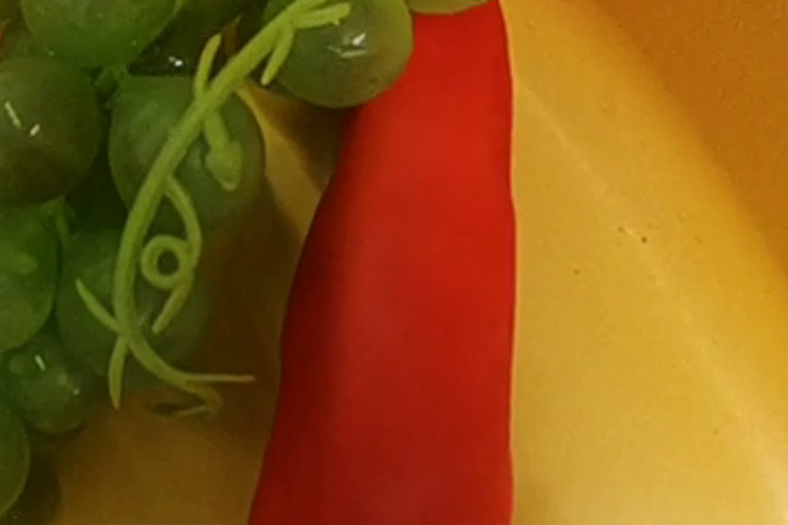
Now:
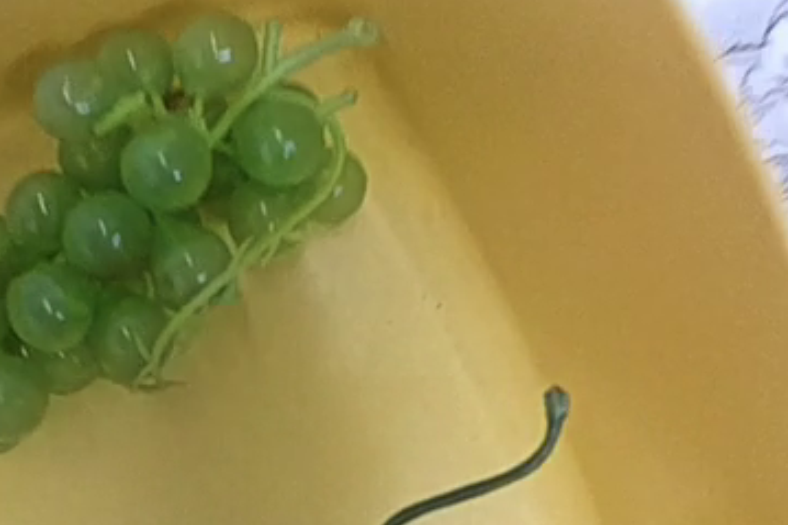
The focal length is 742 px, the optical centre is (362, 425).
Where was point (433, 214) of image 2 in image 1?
[622, 99]
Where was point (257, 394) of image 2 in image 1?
hidden
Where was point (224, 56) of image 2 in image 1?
out of view
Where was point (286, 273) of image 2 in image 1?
hidden
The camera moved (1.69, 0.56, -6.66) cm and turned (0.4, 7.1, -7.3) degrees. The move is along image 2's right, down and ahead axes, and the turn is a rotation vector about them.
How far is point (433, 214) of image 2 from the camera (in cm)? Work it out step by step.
In image 1: (622, 99)
Lens distortion: too large to triangulate
Estimated depth ≈ 17.7 cm
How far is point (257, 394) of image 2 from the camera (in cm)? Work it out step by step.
In image 1: hidden, so can't triangulate
Estimated depth ≈ 18.6 cm
